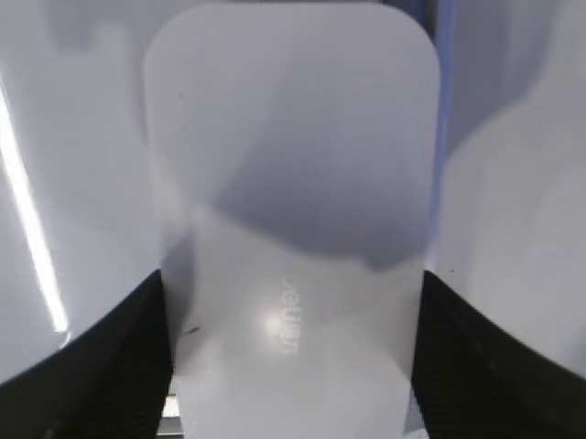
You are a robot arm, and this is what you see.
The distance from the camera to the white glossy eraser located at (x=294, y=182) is 0.094 metres.
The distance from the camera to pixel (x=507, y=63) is 0.133 metres.
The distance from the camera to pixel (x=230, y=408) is 0.117 metres.
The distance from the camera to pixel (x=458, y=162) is 0.145 metres.
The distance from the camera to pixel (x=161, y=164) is 0.094 metres.
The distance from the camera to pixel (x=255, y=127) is 0.090 metres.
